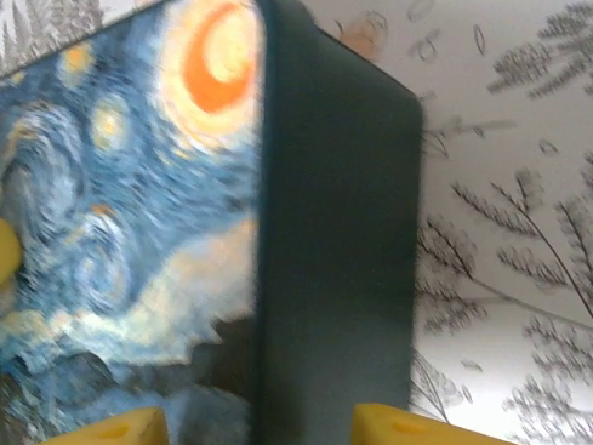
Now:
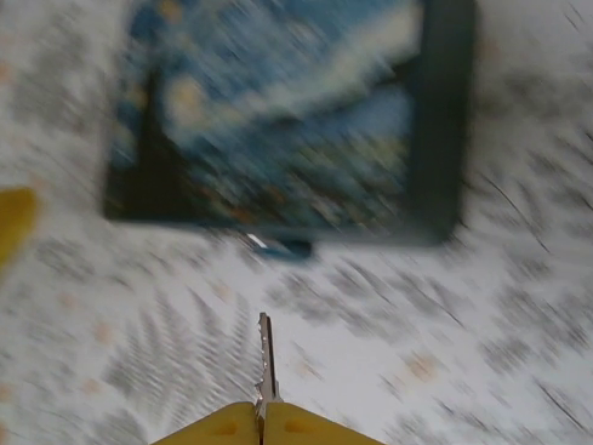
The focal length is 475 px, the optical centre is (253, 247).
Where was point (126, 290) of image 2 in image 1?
hidden
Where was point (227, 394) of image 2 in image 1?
out of view
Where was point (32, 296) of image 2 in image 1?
out of view
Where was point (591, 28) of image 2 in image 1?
out of view
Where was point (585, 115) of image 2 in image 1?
out of view
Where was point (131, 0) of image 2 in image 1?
out of view
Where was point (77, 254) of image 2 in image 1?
hidden
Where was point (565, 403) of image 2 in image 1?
out of view
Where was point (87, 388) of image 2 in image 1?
hidden
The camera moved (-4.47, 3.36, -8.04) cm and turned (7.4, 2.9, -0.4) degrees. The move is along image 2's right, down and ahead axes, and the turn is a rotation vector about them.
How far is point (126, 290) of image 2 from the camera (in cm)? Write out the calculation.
Match in image 1: hidden, so can't triangulate
Estimated depth ≈ 35.3 cm
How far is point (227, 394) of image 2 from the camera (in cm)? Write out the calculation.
Match in image 1: out of view, so can't triangulate
Estimated depth ≈ 28.2 cm
